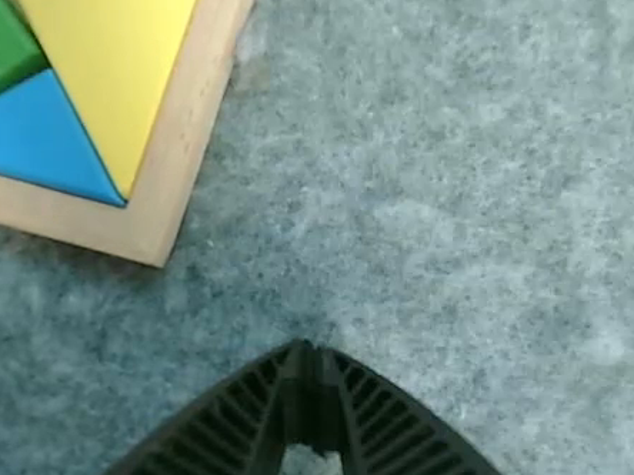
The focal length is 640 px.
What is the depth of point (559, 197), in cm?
13.9
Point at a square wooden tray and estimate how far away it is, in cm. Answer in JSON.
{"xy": [140, 231], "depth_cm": 12.7}
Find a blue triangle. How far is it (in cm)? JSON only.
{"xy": [26, 134], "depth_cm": 12.9}
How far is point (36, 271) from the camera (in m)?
0.13
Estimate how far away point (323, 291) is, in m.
0.13
